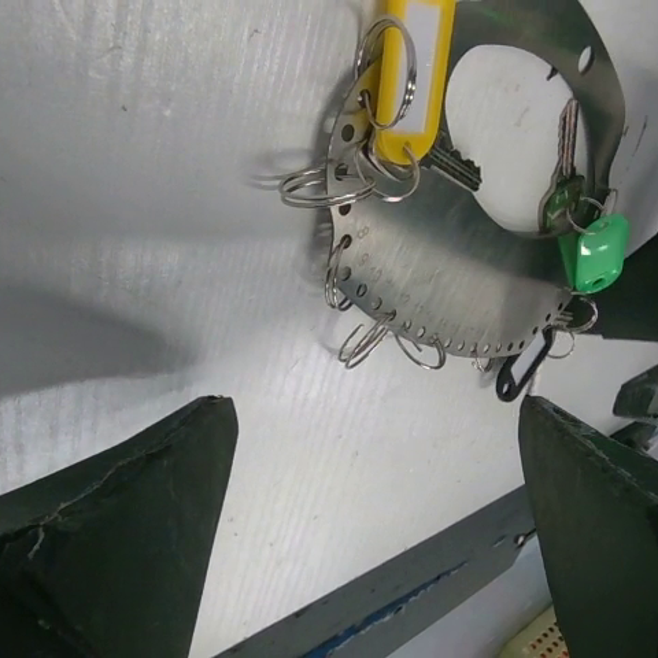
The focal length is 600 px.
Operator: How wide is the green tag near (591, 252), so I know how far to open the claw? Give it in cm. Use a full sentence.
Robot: A grasp on the green tag near (591, 252) requires a jaw opening of about 2.9 cm.
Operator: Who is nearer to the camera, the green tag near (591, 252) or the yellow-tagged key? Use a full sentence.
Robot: When the green tag near (591, 252) and the yellow-tagged key are compared by distance to the camera, the closer is the yellow-tagged key.
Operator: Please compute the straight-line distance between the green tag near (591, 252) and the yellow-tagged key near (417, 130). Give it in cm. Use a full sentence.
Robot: The 3D distance between the green tag near (591, 252) and the yellow-tagged key near (417, 130) comes to 12.0 cm.
